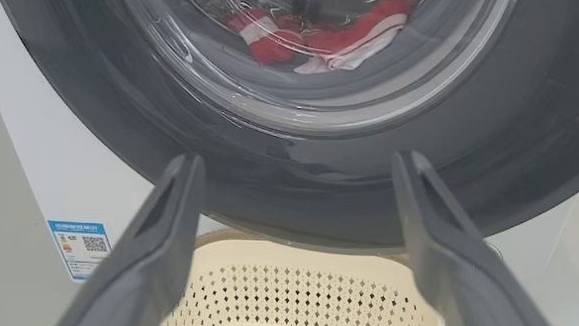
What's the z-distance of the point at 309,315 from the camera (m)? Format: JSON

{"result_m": 0.529}

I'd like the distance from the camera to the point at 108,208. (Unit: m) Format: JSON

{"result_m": 0.490}

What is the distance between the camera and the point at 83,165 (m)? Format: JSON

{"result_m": 0.461}

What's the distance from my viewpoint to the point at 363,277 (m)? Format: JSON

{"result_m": 0.483}

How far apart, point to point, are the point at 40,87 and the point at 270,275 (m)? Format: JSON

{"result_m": 0.287}

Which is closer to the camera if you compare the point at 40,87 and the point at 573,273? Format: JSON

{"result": "point at 40,87"}

